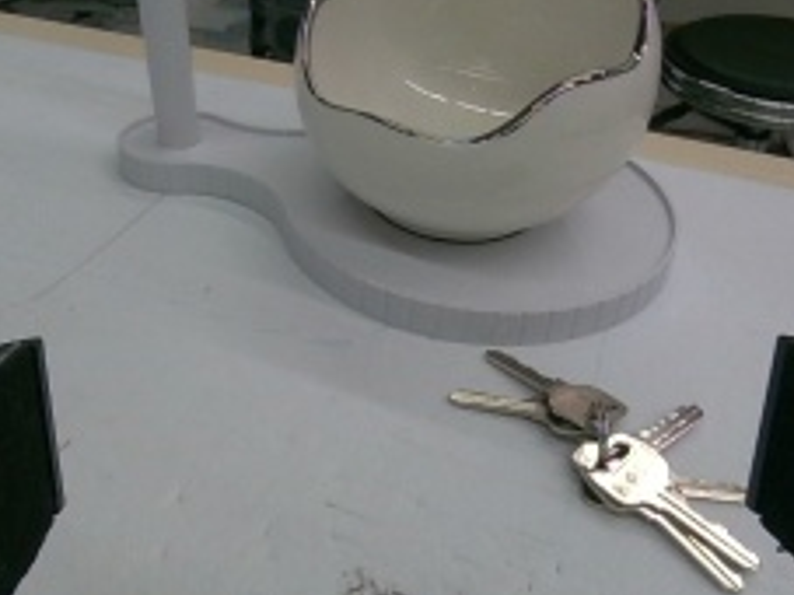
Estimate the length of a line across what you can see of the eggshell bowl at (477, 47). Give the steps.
True size ≈ 12.4 cm
Edge pixels: (299, 80), (655, 80)
Size in pixels = 655 − 299 = 356 px
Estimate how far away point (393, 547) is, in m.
0.212
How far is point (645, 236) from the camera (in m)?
0.311
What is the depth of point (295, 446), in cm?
24.0
